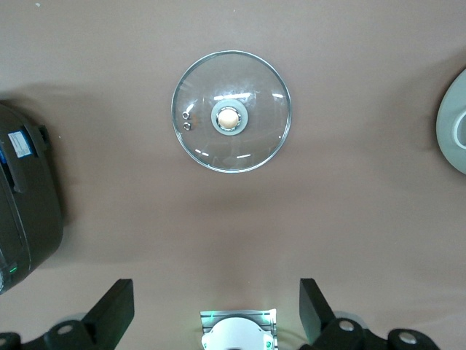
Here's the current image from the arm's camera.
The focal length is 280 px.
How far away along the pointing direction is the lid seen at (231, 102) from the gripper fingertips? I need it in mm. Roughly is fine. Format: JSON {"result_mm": 399}
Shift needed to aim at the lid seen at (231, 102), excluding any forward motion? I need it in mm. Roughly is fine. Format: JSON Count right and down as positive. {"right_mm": 3, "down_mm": -174}
